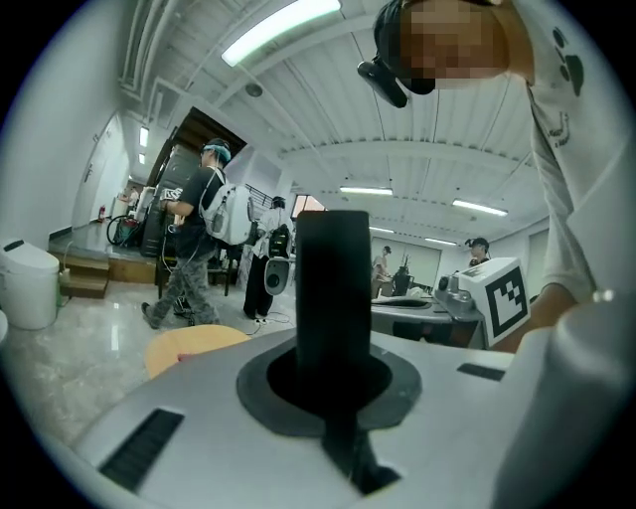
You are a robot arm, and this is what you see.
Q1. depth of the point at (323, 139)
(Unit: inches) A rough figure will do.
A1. 86 in from the camera.

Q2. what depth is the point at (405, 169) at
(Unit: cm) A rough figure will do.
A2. It's 231 cm away.

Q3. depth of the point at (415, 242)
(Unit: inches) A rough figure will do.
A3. Estimated at 180 in.

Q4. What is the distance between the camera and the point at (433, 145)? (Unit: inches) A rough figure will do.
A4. Close to 59 in.

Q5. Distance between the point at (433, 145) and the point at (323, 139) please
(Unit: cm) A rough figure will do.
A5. Somewhere around 170 cm.

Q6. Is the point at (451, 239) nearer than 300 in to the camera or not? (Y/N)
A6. Y

